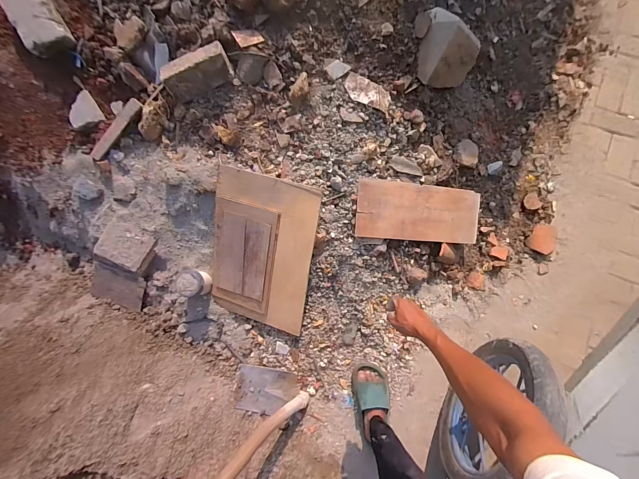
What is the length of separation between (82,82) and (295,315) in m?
1.07

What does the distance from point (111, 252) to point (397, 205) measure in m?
1.03

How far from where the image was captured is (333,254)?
107.1 cm

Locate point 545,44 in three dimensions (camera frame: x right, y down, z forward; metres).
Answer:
(1.009, -0.870, 1.362)

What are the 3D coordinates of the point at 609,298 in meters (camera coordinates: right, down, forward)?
(1.160, 0.237, 1.222)

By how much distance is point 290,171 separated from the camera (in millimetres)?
1026

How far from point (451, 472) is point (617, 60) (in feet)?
6.18

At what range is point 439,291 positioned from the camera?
1.20 meters

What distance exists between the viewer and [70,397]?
0.96m

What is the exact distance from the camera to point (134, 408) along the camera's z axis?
99.7 centimetres

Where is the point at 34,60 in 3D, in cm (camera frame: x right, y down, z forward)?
(-90.5, -56.9, 96.9)

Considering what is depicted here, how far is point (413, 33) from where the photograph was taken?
1.00 meters

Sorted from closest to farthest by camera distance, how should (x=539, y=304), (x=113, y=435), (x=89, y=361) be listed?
(x=113, y=435), (x=89, y=361), (x=539, y=304)

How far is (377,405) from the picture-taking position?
3.503 ft

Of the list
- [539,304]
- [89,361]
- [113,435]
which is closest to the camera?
[113,435]

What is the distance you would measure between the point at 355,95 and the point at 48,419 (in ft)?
4.51

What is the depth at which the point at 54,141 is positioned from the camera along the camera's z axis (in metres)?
1.04

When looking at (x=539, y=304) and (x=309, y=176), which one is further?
(x=539, y=304)

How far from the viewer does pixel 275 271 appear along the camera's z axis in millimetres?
1031

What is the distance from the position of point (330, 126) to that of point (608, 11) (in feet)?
5.09

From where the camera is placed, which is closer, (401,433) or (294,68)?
(294,68)

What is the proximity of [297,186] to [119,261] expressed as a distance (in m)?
0.72

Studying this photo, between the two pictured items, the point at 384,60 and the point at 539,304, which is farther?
the point at 539,304
